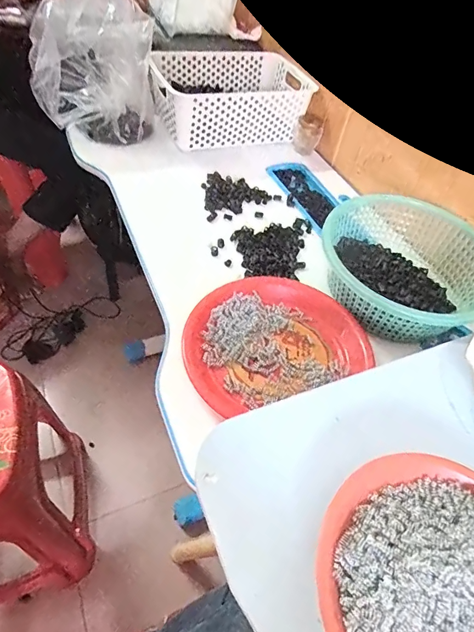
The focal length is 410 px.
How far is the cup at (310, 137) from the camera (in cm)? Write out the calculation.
Opposite edges: (308, 113), (308, 155)
True span ≈ 8.7 cm
Span in the image = 155 - 113 = 42 px
Distance from the camera = focal length × true span / span in the image = 410 × 8.7 / 42 = 84.9 cm
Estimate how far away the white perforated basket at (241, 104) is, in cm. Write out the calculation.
Opposite edges: (153, 89), (318, 89)
True span ≈ 34.1 cm
Span in the image = 318 - 153 = 165 px
Distance from the camera = focal length × true span / span in the image = 410 × 34.1 / 165 = 84.7 cm
